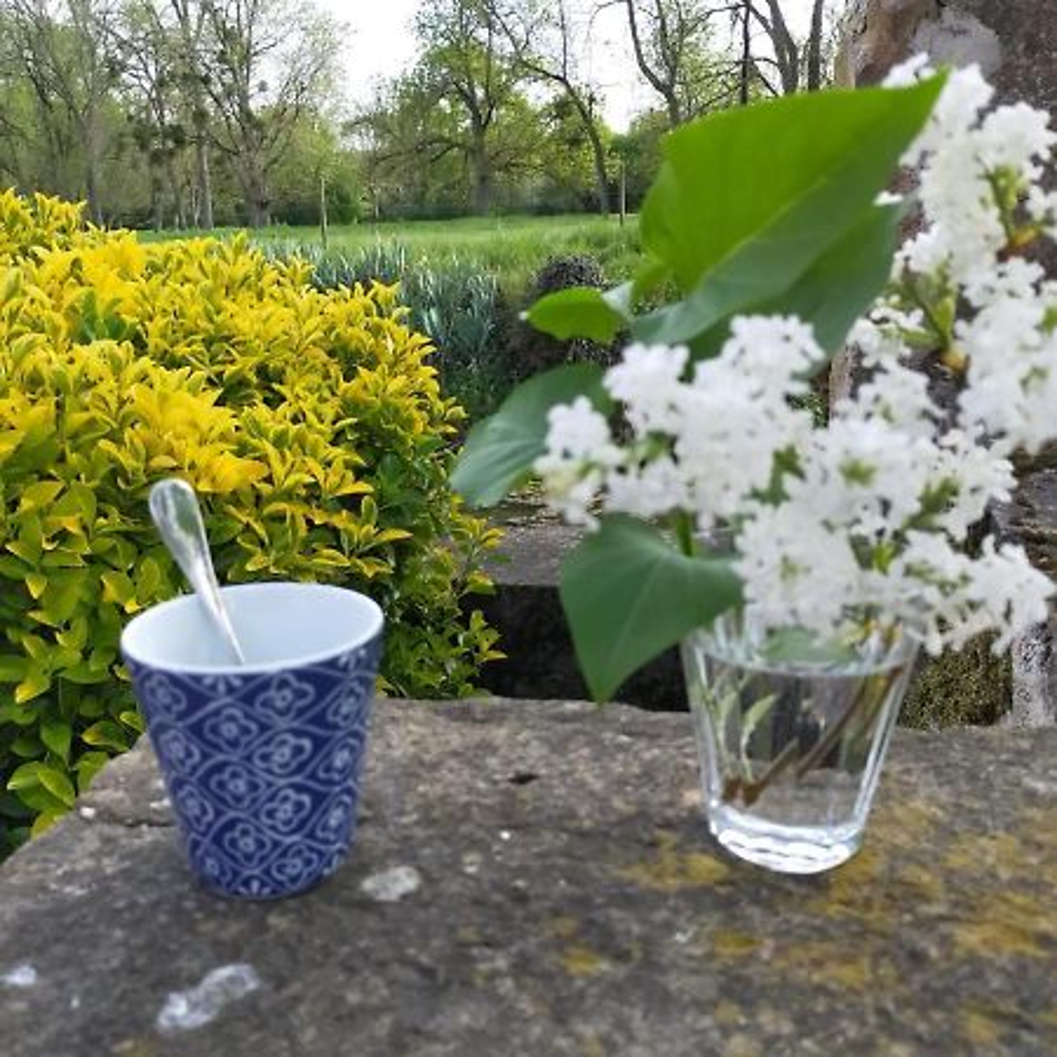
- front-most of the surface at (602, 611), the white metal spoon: The surface at (602, 611)
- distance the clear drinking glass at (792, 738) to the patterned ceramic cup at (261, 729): 0.158 m
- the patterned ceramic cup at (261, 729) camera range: 0.573 m
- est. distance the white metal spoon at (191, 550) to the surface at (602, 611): 0.162 m
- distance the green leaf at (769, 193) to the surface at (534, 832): 0.234 m
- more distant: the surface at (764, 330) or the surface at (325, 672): The surface at (325, 672)
